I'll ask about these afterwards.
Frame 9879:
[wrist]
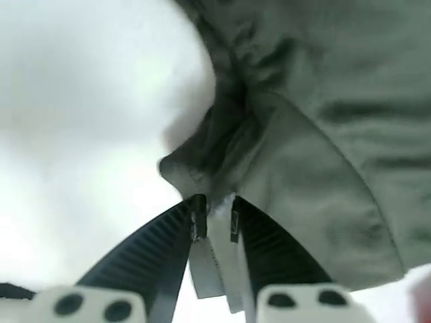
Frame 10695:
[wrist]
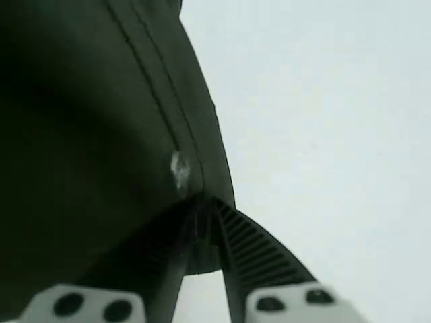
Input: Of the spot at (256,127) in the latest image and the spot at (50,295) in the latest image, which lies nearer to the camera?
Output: The spot at (50,295) in the latest image.
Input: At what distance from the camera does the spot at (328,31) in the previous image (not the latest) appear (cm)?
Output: Close to 13.7 cm.
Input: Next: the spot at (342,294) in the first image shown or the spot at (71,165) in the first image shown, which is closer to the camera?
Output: The spot at (342,294) in the first image shown is nearer the lens.
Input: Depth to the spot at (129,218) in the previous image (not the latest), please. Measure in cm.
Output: Approximately 16.9 cm.
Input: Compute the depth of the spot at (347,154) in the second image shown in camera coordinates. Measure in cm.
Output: It's about 20.2 cm away.
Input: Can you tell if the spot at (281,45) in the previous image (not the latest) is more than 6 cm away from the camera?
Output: Yes
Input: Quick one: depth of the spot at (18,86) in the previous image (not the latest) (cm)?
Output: Looks like 14.3 cm.
